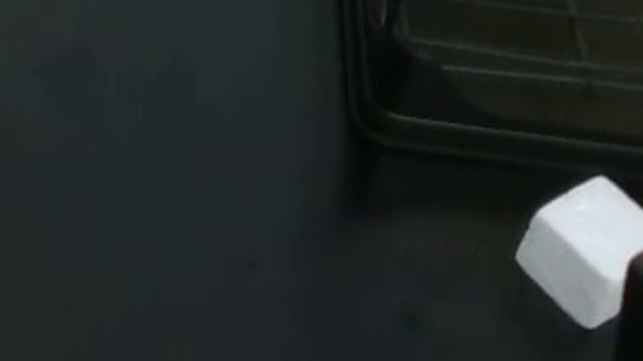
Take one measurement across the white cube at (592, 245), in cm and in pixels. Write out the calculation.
Real size ≈ 4.3 cm
Endpoints: (547, 294), (634, 201)
Apparent size = √((634 - 547)² + (294 - 201)²) = 127 px
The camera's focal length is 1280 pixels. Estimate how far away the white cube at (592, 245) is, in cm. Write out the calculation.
Distance = focal length × real size / apparent size = 1280 × 4.3 / 127 = 43.3 cm
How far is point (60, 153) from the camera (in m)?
0.463
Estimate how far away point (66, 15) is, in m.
0.524
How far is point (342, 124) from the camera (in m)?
0.496
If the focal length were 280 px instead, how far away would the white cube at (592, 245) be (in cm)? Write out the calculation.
Distance = focal length × real size / apparent size = 280 × 4.3 / 127 = 9.5 cm
